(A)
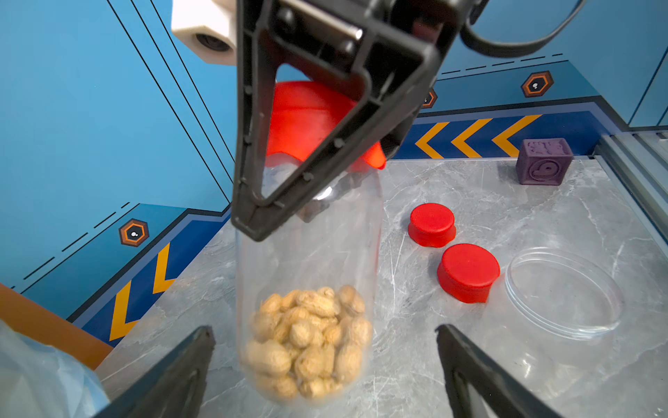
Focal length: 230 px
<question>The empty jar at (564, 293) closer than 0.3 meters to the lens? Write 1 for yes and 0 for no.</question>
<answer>1</answer>
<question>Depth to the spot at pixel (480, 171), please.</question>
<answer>0.469 meters</answer>
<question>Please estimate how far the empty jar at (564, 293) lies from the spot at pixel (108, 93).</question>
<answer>0.600 meters</answer>
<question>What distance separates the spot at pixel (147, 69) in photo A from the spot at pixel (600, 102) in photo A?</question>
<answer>0.826 meters</answer>
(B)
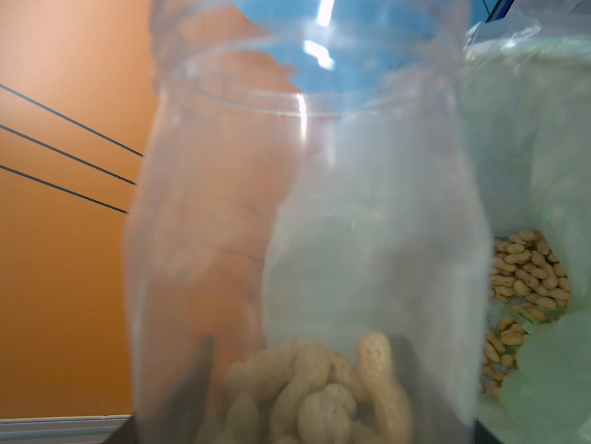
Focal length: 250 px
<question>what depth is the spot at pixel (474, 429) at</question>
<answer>0.065 meters</answer>
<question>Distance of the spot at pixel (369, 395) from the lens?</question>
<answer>0.069 meters</answer>
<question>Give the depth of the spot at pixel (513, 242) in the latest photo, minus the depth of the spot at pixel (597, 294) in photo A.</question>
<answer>0.149 meters</answer>
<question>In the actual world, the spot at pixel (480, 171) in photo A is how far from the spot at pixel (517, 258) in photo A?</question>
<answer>0.334 meters</answer>
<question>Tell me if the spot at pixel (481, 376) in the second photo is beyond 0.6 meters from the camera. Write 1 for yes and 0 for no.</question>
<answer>0</answer>
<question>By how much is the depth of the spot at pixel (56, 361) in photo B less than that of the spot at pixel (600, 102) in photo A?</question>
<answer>0.067 meters</answer>
